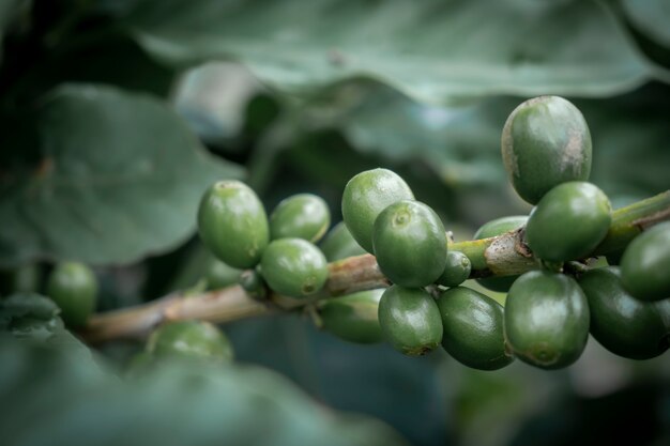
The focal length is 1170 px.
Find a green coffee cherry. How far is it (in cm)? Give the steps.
Location: (545, 147)
Edge pixels: (529, 202), (559, 97)
Apparent span = sqrt((559 - 529)^2 + (202 - 97)^2) = 109 px
Real span: about 1.6 cm
Depth = focal length * real span / apparent span = 1170 * 1.6 / 109 = 17.2 cm
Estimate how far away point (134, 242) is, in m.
0.23
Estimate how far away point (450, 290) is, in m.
0.17
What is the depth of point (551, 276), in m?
0.16
